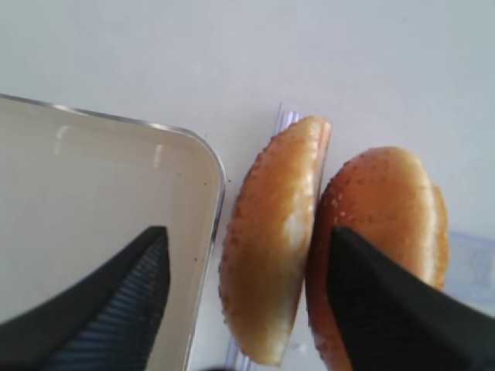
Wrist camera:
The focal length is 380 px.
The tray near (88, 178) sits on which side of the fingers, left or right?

Left, that's it.

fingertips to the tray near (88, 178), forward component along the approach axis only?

3.9 inches.

